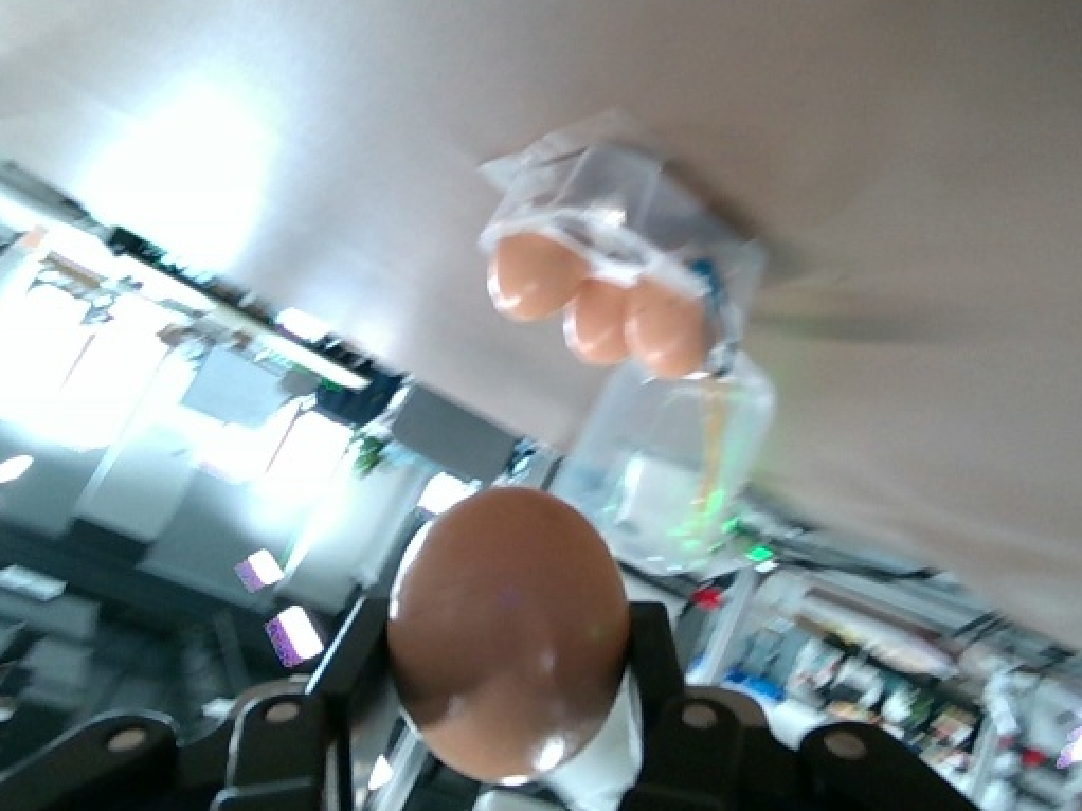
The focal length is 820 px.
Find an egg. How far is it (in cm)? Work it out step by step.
Pixel: (511, 629)
Edges: (448, 511), (571, 757)
Apparent size = sqrt((571 - 448)**2 + (757 - 511)**2) = 275 px
Real size ~ 5.2 cm
Distance = focal length * real size / apparent size = 820 * 5.2 / 275 = 15.5 cm
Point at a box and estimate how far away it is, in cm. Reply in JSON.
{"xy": [545, 185], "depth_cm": 32.5}
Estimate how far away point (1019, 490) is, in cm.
46.0
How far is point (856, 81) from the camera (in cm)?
21.1
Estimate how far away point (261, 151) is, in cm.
52.7
